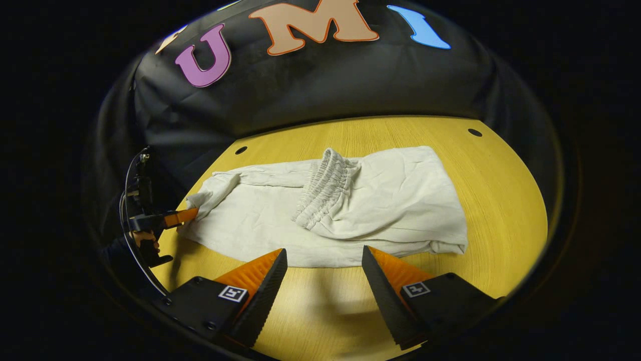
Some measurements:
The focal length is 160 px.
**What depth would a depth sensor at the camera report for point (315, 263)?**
19.6 cm

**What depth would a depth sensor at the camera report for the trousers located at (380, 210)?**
19.3 cm

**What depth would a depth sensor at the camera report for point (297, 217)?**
22.2 cm

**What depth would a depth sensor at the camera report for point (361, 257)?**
17.9 cm

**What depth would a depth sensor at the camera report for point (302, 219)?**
21.9 cm

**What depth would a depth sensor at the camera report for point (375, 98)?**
44.1 cm

